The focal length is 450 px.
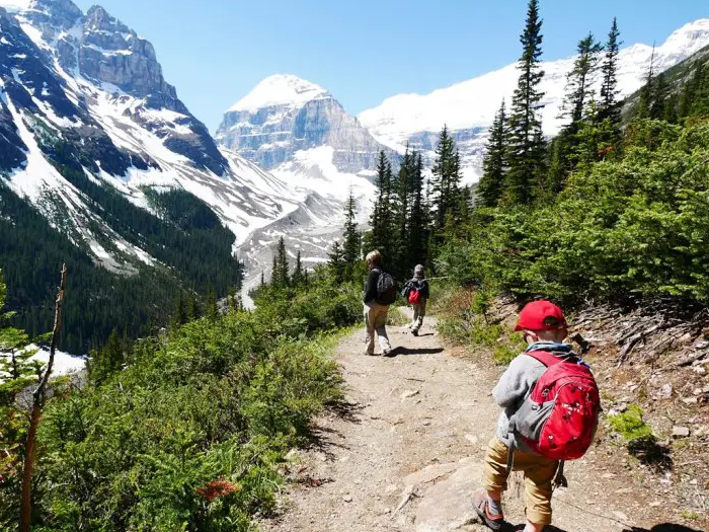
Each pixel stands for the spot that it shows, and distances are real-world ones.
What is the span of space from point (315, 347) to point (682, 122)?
70.2 feet

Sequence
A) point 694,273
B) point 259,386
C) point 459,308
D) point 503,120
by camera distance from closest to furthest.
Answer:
point 694,273 < point 259,386 < point 459,308 < point 503,120

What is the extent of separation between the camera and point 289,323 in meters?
13.2

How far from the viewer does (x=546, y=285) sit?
10.1 m

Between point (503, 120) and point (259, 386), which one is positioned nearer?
point (259, 386)

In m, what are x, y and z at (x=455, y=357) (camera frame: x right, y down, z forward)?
(2.30, 2.18, 10.93)

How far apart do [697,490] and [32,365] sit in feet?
20.8

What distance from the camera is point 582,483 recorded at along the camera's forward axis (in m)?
5.51

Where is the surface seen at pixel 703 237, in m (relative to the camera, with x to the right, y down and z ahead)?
(4.24, -0.33, 6.19)

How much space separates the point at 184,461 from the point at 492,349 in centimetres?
755

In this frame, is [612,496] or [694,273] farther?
[694,273]

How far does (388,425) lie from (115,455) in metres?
4.33

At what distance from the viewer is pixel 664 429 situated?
5888mm

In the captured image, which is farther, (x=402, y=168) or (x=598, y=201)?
(x=402, y=168)

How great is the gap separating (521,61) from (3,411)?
38189 millimetres

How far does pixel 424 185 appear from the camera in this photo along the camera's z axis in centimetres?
5432

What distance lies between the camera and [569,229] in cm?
988

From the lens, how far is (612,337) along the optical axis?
8.22 m

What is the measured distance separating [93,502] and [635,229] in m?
8.37

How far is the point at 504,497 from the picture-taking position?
5.22 m

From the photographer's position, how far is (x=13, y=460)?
113 inches

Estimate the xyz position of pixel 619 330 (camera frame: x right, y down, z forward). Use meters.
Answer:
(4.42, 1.13, 8.26)

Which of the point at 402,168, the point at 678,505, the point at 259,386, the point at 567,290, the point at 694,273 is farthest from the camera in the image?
the point at 402,168
